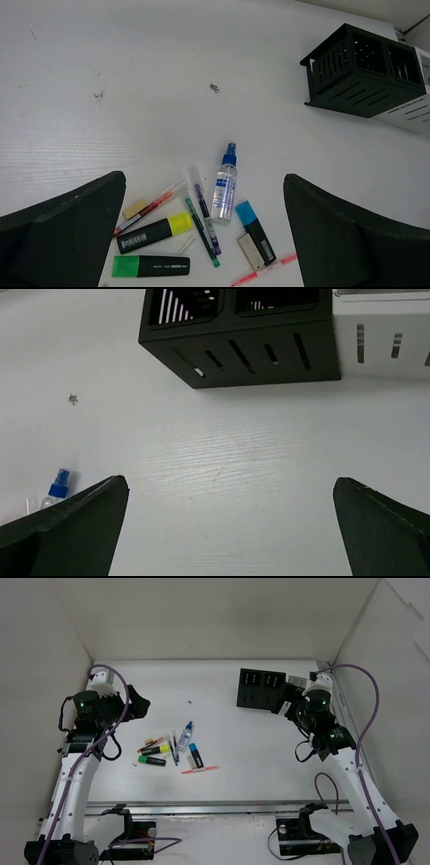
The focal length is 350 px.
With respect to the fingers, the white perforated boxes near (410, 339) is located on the right.
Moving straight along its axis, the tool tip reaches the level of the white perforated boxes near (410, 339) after 17.8 centimeters.
